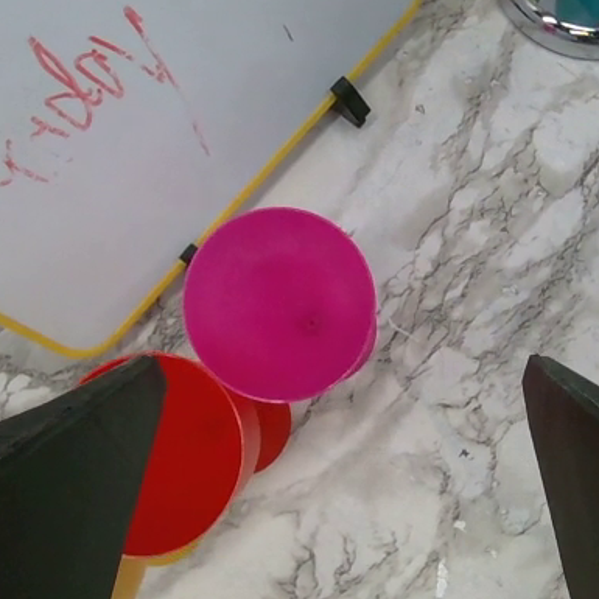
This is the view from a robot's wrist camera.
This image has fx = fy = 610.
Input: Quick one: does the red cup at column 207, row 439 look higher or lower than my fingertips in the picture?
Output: lower
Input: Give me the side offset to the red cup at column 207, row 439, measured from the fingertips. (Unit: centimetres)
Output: left: 7.8 centimetres
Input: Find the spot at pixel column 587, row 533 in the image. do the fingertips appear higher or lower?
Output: higher
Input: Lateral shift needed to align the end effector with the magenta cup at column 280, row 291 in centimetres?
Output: left: 4.3 centimetres
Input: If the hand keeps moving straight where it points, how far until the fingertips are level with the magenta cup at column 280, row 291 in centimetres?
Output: approximately 13.8 centimetres
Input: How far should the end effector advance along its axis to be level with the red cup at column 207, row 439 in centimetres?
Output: approximately 6.4 centimetres
